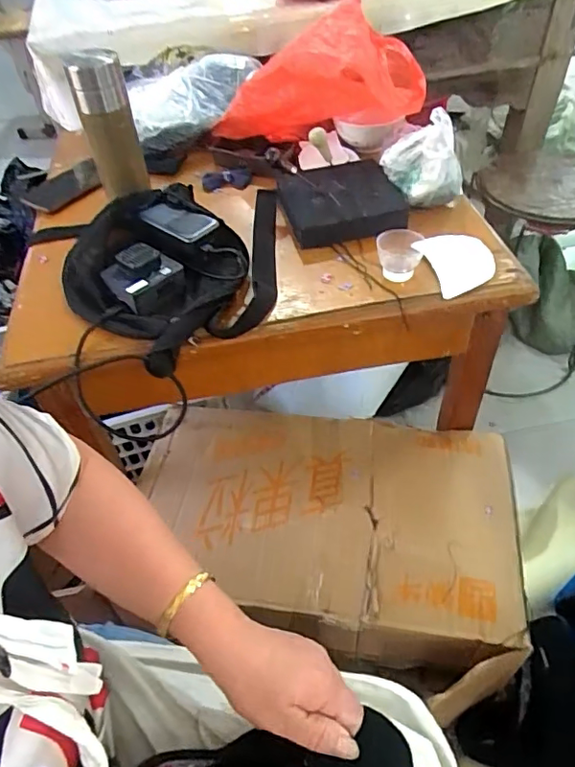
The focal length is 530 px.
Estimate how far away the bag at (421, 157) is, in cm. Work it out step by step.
Edges: (385, 174), (451, 120)
Physical size ≈ 11.1 cm
Size in the image = √((451 − 385)² + (174 − 120)²) = 85 px
Depth = focal length × physical size / size in the image = 530 × 11.1 / 85 = 69.2 cm
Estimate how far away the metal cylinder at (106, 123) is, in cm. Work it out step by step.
Edges: (88, 49), (129, 194)
Physical size ≈ 20.3 cm
Size in the image = √((129 − 88)² + (194 − 49)²) = 151 px
Depth = focal length × physical size / size in the image = 530 × 20.3 / 151 = 71.3 cm
